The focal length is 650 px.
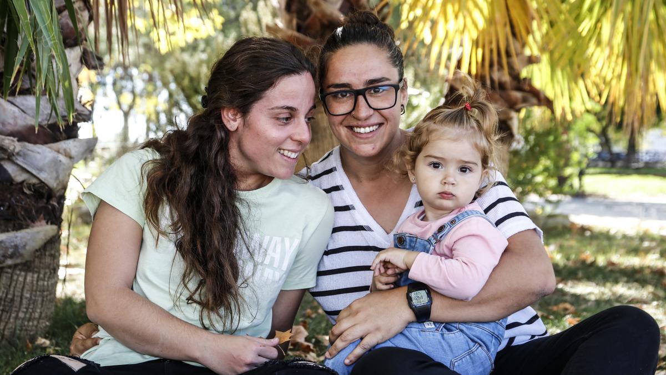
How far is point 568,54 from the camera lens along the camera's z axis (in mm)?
5254

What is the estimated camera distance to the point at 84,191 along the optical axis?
237 cm

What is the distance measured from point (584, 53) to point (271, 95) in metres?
3.97

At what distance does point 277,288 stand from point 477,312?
76 centimetres

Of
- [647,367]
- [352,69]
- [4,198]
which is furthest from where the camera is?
[4,198]

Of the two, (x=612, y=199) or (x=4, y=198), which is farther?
(x=612, y=199)

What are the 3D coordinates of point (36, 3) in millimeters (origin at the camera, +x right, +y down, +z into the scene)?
(-1054, -655, 2309)

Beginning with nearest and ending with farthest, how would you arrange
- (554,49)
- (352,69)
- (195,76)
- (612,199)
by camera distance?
(352,69) < (554,49) < (195,76) < (612,199)

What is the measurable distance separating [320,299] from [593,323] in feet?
3.57

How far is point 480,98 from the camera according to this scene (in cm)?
254

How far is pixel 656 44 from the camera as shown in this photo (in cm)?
513

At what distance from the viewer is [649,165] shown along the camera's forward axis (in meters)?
30.9

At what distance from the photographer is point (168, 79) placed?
13.2 metres

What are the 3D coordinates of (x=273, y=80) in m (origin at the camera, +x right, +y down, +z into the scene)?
(-0.22, -0.40, 2.44)

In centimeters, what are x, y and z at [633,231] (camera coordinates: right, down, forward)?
(475, 70, 1028)

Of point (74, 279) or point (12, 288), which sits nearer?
point (12, 288)

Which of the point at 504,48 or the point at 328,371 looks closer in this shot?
the point at 328,371

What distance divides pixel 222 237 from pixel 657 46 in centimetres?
428

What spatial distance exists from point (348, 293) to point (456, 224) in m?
0.62

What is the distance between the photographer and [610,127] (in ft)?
85.8

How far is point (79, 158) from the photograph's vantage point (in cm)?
343

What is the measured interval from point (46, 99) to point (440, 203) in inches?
85.2

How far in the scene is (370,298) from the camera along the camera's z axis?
235 centimetres
